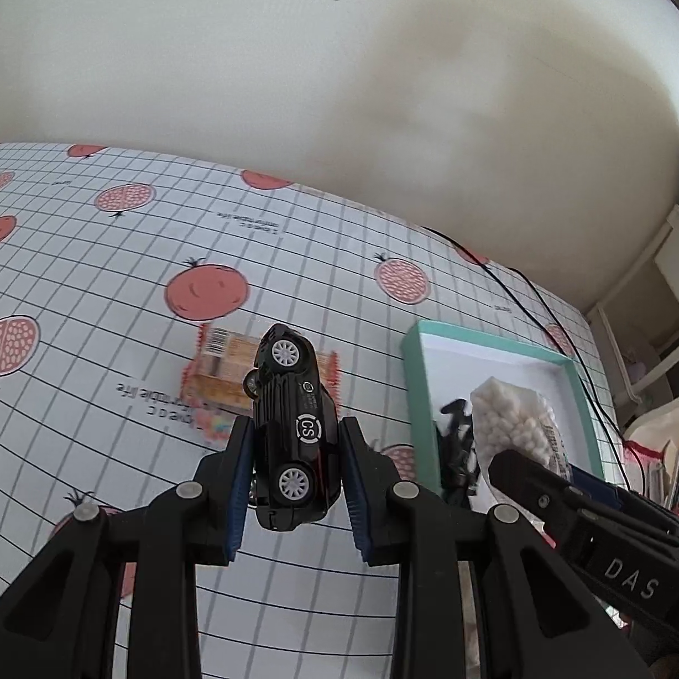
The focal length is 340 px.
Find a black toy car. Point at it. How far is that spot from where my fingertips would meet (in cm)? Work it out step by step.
Where the fingertips would meet: pixel (292, 429), depth ≈ 13.1 cm
Black toy car: pixel (295, 487), depth ≈ 9.7 cm
Ahead = object depth - fingertip depth = 9.7 - 13.1 = -3.4 cm
Right of the fingertips ≈ 0.1 cm
Down from the fingertips ≈ 1.0 cm
Straight-line distance = √(ahead² + right² + down²) = √((-3.4)² + 0.1² + 1.0²) = 3.5 cm
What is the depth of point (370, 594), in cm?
16.7
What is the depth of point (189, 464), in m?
0.20
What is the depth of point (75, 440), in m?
0.18
